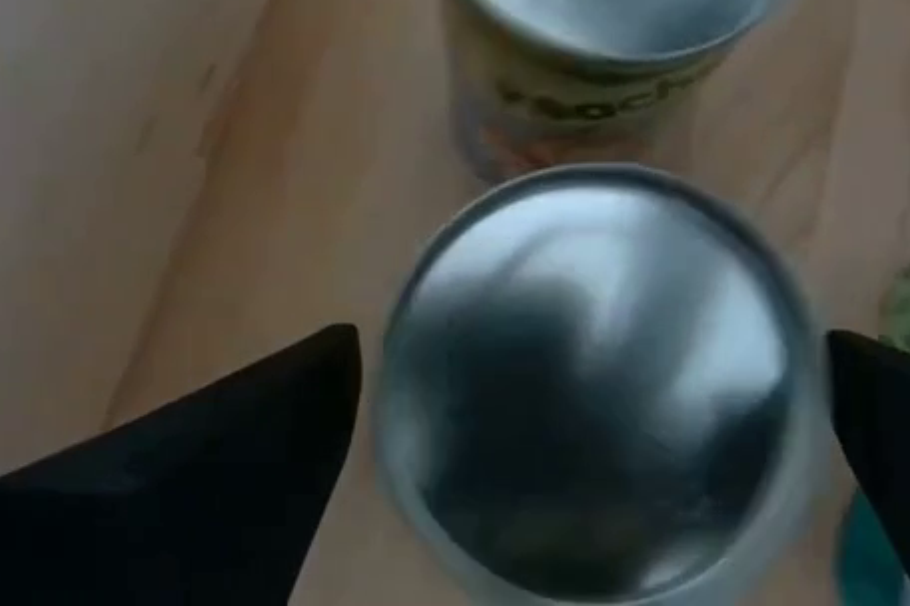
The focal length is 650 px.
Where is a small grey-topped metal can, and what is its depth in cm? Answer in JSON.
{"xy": [603, 389], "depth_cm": 9.4}
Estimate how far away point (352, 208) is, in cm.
19.2
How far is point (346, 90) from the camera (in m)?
0.198
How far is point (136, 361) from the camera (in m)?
0.179
